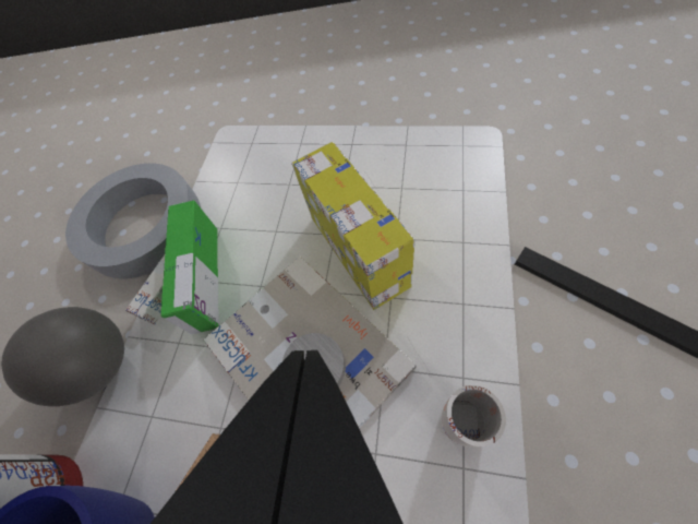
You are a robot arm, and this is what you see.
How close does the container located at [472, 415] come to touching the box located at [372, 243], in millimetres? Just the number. 80
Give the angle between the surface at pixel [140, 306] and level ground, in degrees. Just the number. 1
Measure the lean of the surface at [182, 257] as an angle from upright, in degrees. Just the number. 90
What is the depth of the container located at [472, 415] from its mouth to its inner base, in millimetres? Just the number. 38
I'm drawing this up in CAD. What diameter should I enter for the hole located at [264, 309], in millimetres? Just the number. 7
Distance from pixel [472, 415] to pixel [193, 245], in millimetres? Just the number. 228
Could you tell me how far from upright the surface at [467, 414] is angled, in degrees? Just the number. 90
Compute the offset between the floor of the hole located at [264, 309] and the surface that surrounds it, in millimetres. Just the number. 4
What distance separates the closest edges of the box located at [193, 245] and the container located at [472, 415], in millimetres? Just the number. 175
